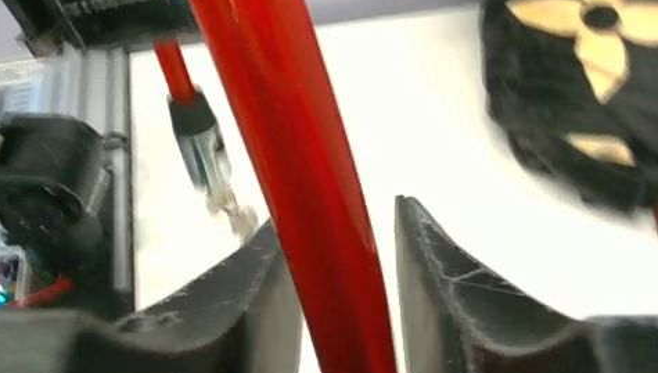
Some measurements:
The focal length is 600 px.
<question>please estimate depth for the spot at (614, 115)</question>
<answer>around 560 mm</answer>
<question>Compared with the spot at (388, 57), is the spot at (276, 56) closer to the camera? True or false?</question>
<answer>true</answer>
<question>Is the spot at (143, 110) at less than 900 mm from the camera? True or false?</question>
<answer>true</answer>
